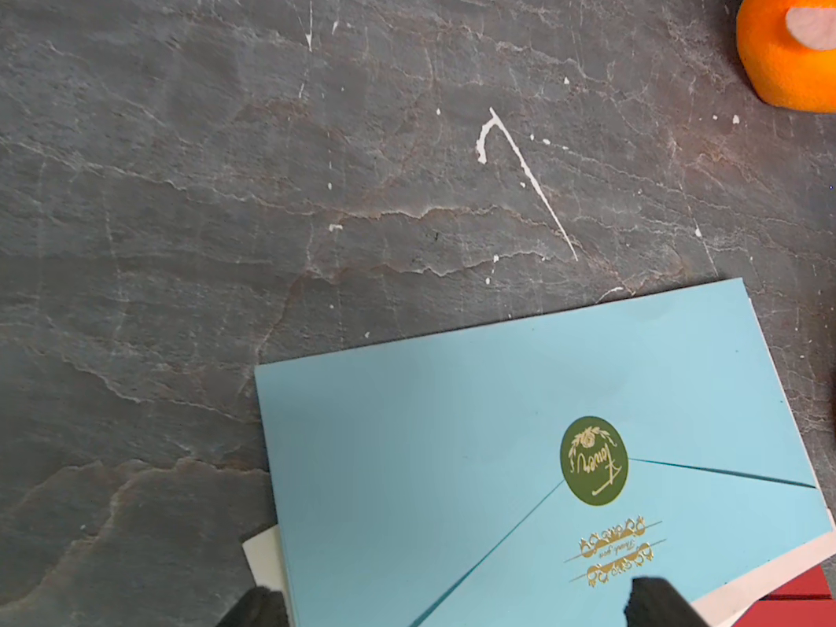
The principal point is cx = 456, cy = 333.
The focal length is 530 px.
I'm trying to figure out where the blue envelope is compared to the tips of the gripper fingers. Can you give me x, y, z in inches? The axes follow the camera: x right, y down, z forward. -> [0.7, 0.0, 3.8]
